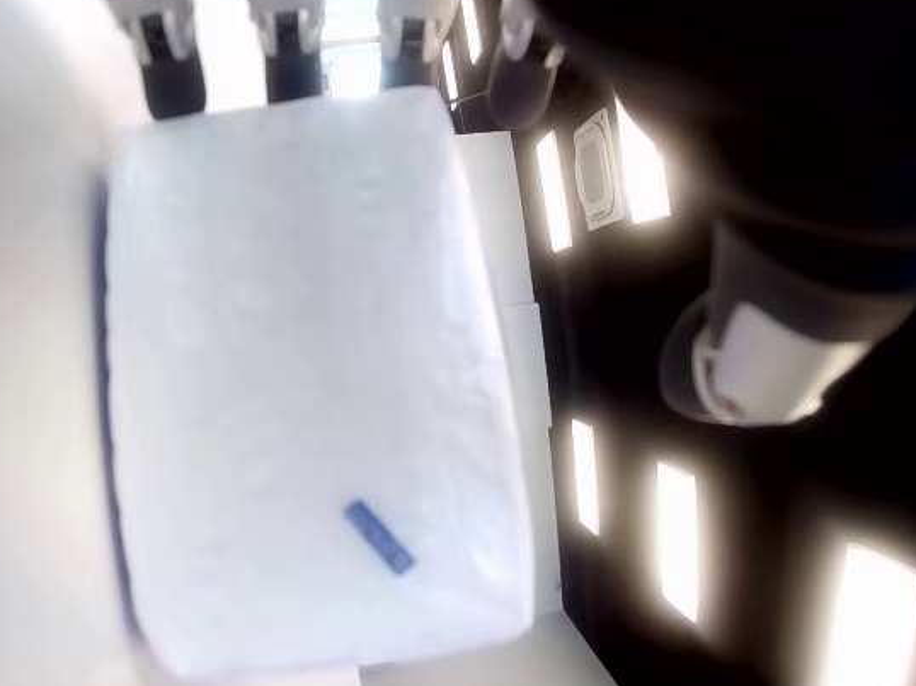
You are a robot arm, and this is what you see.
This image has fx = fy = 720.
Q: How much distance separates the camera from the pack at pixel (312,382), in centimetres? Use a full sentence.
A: From where the picture was taken, the pack at pixel (312,382) is about 11.1 cm away.
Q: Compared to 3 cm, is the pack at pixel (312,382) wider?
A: Yes
